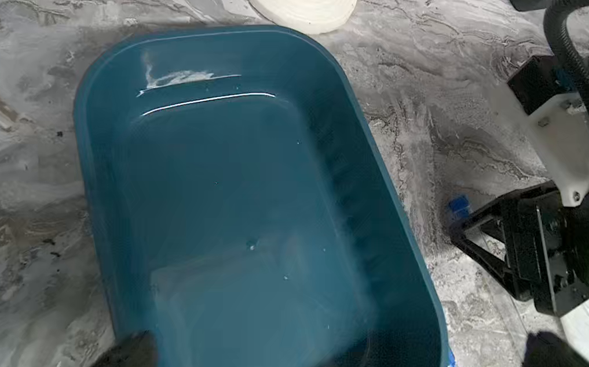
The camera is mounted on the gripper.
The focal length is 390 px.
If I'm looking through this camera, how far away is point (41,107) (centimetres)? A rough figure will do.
roughly 27 centimetres

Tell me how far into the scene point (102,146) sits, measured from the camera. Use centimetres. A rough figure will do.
roughly 25 centimetres

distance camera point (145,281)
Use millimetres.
roughly 252 millimetres

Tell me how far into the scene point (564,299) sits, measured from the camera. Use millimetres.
roughly 237 millimetres

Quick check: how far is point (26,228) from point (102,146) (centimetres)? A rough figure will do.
roughly 6 centimetres

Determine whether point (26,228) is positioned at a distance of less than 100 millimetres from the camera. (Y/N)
N

